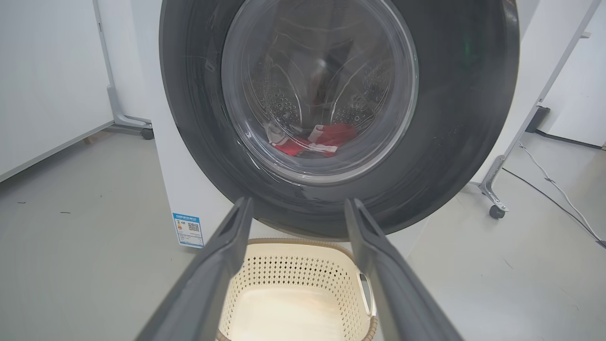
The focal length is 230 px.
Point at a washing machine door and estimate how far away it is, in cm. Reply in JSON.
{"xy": [449, 118], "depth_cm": 33.0}
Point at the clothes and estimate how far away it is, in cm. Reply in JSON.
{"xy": [326, 137], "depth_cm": 47.6}
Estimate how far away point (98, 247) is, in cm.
57.8
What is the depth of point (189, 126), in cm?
39.2
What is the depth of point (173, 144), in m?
0.445
